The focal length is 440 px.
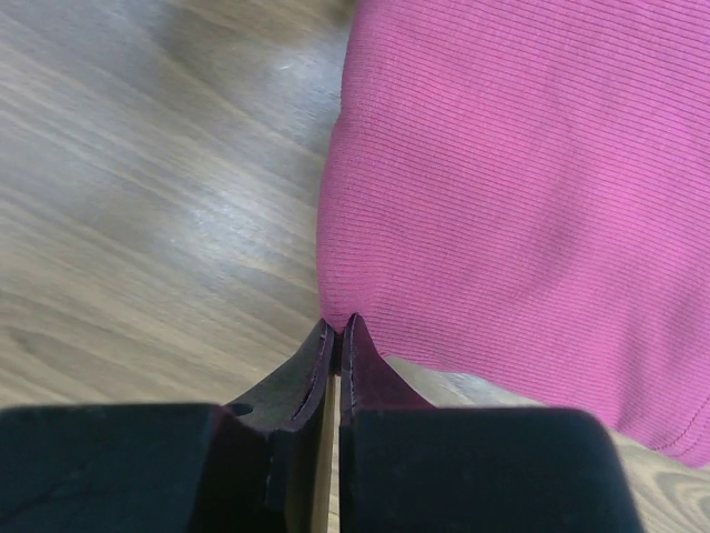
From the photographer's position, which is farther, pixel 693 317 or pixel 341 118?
pixel 693 317

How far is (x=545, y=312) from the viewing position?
17.5 cm

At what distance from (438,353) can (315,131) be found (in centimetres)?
9.8

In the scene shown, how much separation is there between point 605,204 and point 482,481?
162mm

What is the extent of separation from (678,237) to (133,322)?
218mm

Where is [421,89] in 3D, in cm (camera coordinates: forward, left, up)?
(14.8, -2.2, 6.1)

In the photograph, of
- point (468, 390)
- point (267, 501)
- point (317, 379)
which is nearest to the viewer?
point (267, 501)

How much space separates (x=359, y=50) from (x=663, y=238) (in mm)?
134

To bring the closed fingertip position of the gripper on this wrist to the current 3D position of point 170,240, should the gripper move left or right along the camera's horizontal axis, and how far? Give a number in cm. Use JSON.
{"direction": "left", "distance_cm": 6.6}

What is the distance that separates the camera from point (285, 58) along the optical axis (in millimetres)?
149

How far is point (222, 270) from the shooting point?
0.171m

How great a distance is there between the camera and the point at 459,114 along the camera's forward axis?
15.1 centimetres

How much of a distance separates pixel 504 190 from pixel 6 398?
0.222m

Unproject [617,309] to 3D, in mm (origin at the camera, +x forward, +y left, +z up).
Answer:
(177, -106, -16)

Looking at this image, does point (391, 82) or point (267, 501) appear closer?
point (267, 501)

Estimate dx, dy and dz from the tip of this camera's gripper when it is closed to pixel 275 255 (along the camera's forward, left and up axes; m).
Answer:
(0.021, 0.026, 0.024)

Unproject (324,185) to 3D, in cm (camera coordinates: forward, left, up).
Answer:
(15.5, 1.1, 2.9)

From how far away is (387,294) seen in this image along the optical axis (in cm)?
16.6

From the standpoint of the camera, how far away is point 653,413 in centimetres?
18.7

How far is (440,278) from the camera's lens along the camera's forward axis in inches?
6.62

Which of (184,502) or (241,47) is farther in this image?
(241,47)

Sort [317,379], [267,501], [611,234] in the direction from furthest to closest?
1. [611,234]
2. [317,379]
3. [267,501]

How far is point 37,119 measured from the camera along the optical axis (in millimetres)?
152

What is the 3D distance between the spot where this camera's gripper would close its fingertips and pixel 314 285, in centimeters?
3.1

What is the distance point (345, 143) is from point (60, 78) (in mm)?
100

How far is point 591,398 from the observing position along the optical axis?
187 mm

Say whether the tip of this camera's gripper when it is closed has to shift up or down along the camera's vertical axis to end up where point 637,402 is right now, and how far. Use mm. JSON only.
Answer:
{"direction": "down", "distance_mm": 38}
